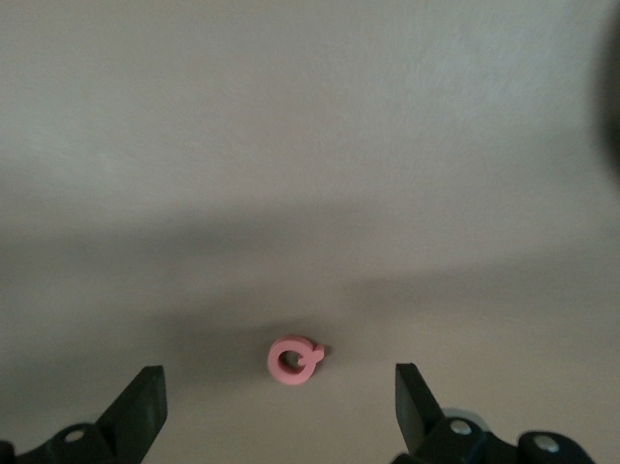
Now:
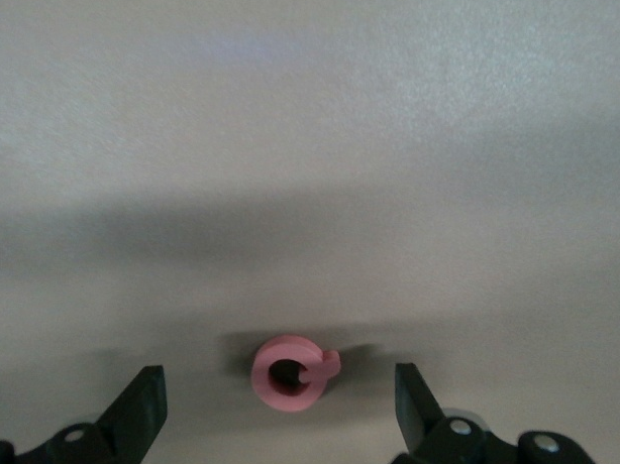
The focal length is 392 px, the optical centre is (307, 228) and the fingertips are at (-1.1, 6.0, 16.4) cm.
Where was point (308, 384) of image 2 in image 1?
[304, 366]
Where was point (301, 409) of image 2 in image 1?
[300, 382]
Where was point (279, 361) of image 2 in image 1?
[285, 352]
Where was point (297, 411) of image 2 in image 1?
[297, 384]
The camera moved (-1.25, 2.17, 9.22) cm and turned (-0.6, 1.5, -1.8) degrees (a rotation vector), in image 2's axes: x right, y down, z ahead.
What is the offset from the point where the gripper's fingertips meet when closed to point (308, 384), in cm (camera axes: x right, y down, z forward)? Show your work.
Same point in image 1: (304, 366)
Lens distortion: small
Corrected for the turn = (304, 366) rotated by (0.6, -1.5, 1.8) degrees = (290, 361)
Shift in y = 361 - 384 = -23 px
Pixels from centre = 361 - 228 = 133 px
Depth = (focal length × move down - pixels from centre × move ahead) / shift = (392 × 2.17 - 133 × 9.22) / (-23) = (850.64 - 1226.26) / (-23) = -375.62 / (-23) = 16.3 cm
Right of the camera = (x - centre x) × depth / focal length = (308 - 307) × 16.3 / 392 = 0.0 cm
Down from the camera = (y - centre y) × depth / focal length = (384 - 228) × 16.3 / 392 = 6.5 cm
Offset = (right, down, depth) - fingertips = (0.0, 6.5, 16.3) - (-1.1, 6.0, 16.4) = (1.1, 0.5, -0.1) cm
Would the fingertips close on that exact spot? yes
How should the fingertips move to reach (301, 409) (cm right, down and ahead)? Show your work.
Same point in image 1: (300, 382)
Lens distortion: small
Corrected for the turn = (300, 382) rotated by (0.6, -1.5, 1.8) degrees = (285, 377)
Shift in y = 377 - 409 = -32 px
Pixels from centre = 377 - 228 = 149 px
Depth = (focal length × move down - pixels from centre × move ahead) / shift = (392 × 2.17 - 149 × 9.22) / (-32) = (850.64 - 1373.78) / (-32) = -523.14 / (-32) = 16.3 cm
Right of the camera = (x - centre x) × depth / focal length = (301 - 307) × 16.3 / 392 = -0.2 cm
Down from the camera = (y - centre y) × depth / focal length = (409 - 228) × 16.3 / 392 = 7.5 cm
Offset = (right, down, depth) - fingertips = (-0.2, 7.5, 16.3) - (-1.1, 6.0, 16.4) = (0.9, 1.5, -0.1) cm
Would the fingertips close on that exact spot? maybe
